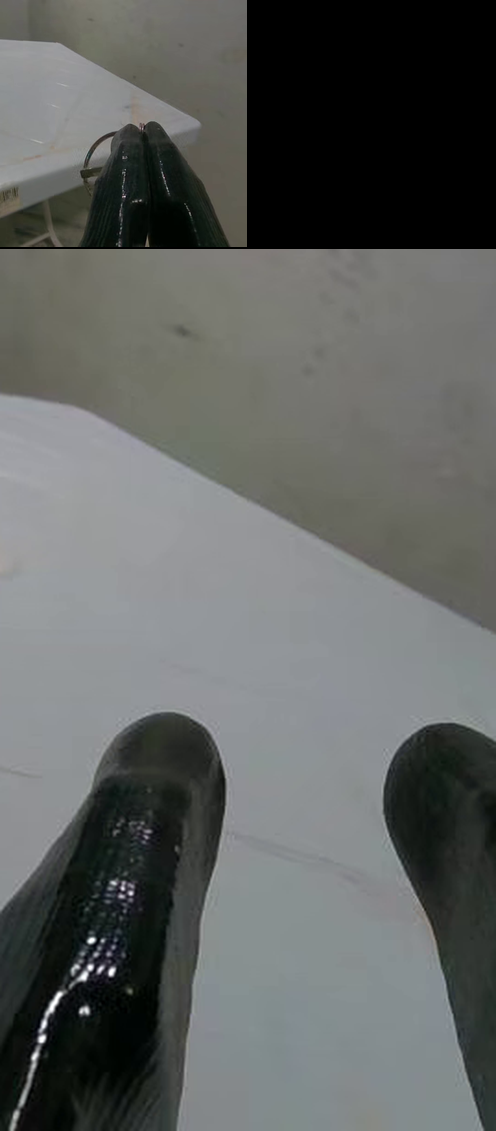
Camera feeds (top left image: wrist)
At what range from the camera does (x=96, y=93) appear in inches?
18.54

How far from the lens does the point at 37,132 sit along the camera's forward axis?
11.60 inches

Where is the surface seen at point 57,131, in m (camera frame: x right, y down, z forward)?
(-0.097, 0.012, 0.306)

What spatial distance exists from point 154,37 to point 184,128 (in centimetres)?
50.7

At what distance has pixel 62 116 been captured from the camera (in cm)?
35.0

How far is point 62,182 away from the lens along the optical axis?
0.246 meters

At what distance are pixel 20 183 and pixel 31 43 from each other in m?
0.782

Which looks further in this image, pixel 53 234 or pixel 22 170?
pixel 53 234

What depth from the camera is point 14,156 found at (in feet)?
0.806

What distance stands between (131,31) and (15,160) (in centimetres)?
73.6

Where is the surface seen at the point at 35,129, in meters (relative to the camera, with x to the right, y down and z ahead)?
(-0.127, 0.009, 0.302)

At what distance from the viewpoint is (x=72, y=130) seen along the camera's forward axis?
0.318m

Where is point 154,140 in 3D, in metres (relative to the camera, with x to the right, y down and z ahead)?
(0.011, 0.006, 0.078)

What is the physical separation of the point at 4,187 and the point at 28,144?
0.071m

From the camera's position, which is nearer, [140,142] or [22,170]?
[140,142]

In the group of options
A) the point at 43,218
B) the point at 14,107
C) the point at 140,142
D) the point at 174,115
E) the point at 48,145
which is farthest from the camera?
the point at 43,218

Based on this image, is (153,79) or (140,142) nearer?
(140,142)

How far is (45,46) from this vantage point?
839mm

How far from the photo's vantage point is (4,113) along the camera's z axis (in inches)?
12.95

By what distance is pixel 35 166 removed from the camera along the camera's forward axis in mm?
238

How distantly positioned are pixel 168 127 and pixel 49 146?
21.4cm

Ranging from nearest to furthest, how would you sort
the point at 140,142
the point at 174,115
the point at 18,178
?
the point at 140,142
the point at 18,178
the point at 174,115
